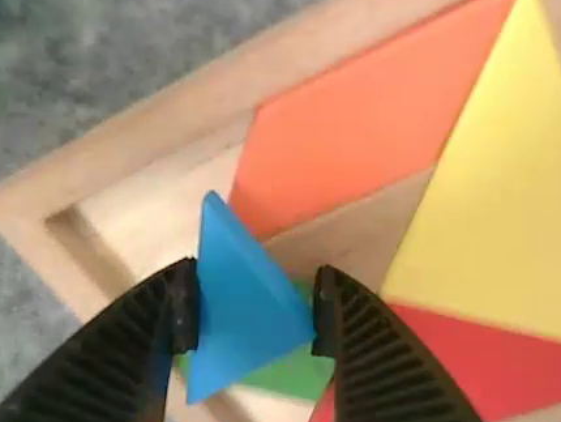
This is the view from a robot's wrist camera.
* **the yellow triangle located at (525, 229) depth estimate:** 127mm
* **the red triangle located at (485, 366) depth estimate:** 145mm
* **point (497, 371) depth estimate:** 146mm
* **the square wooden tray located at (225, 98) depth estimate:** 113mm
